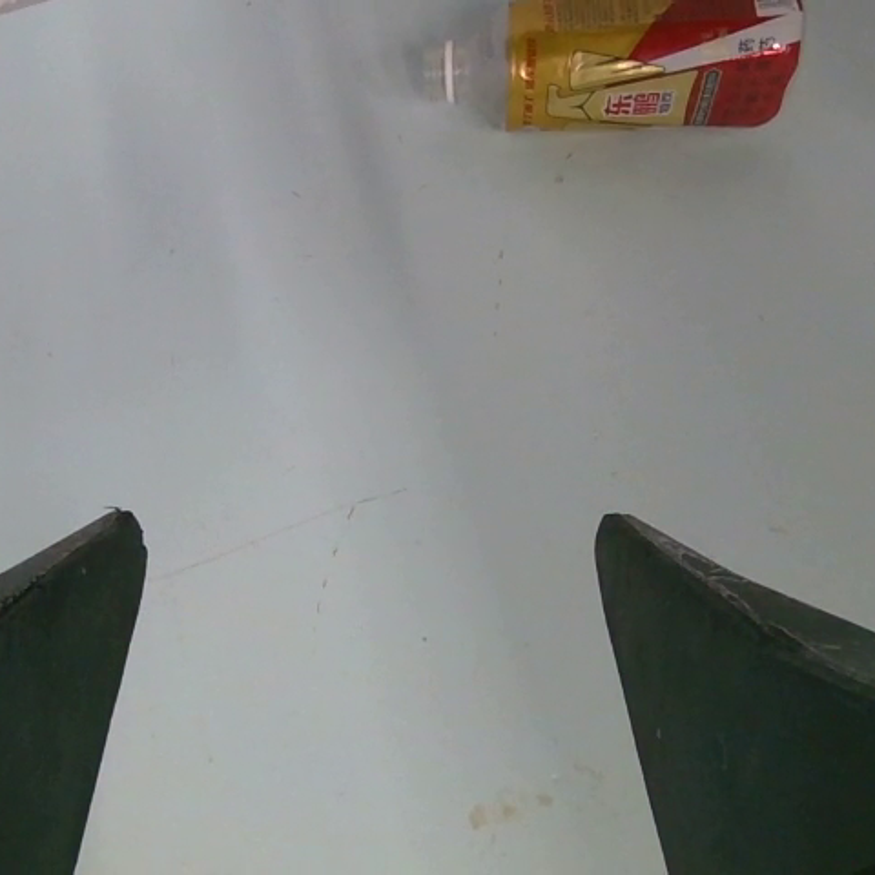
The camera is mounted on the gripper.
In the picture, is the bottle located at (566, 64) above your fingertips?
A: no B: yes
B
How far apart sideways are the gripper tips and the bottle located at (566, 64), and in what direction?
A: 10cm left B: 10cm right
B
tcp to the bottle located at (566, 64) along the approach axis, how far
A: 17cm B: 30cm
B
